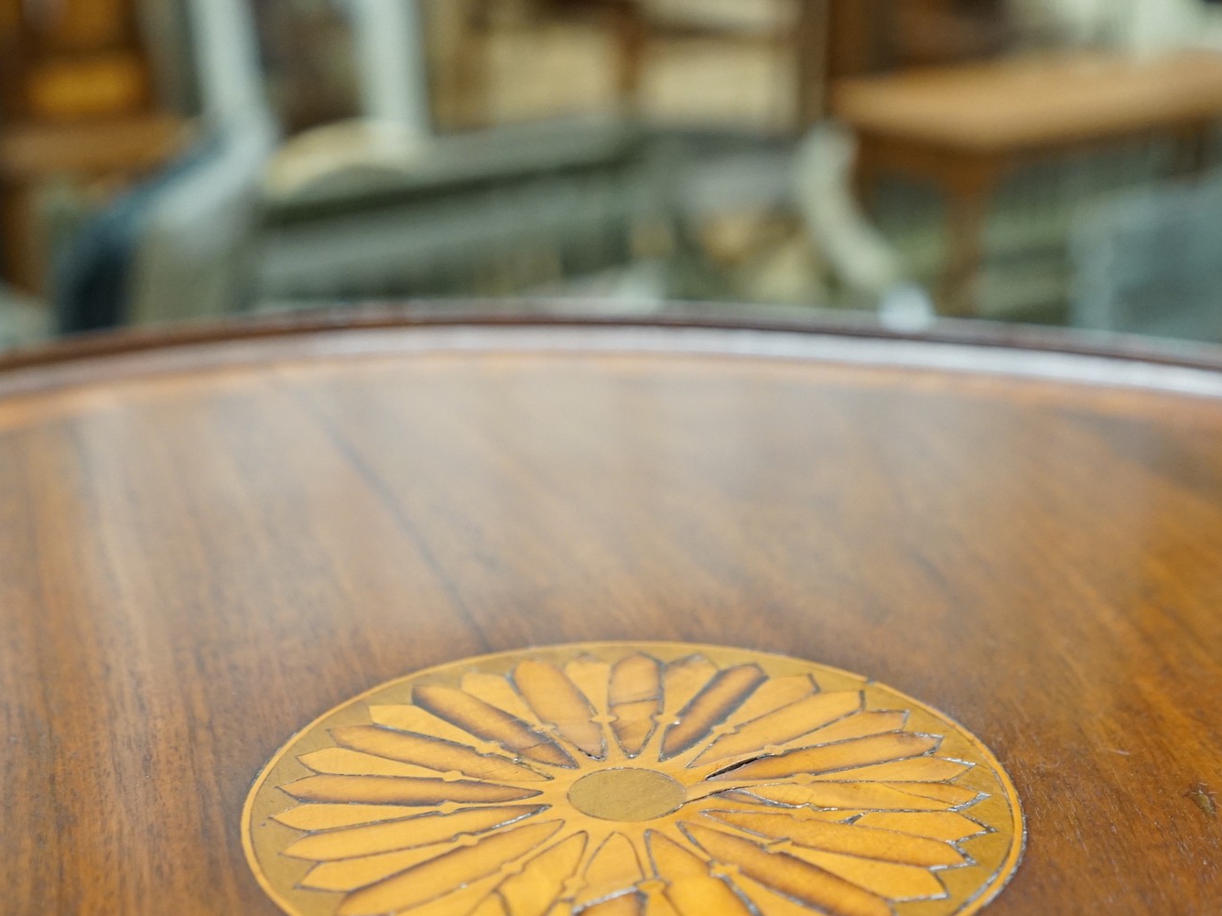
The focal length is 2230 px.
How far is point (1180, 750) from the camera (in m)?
0.79
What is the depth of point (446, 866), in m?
0.73
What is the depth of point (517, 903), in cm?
70.7
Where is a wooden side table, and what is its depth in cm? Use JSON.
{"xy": [1044, 121], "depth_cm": 364.0}
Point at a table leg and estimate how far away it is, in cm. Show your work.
Pixel: (964, 231)
Endpoints: (955, 314), (971, 163)
Span in the image = sqrt((971 - 955)**2 + (314 - 163)**2) = 152 px
True span ~ 24.7 cm
Distance = focal length * true span / span in the image = 2230 * 24.7 / 152 = 362.4 cm
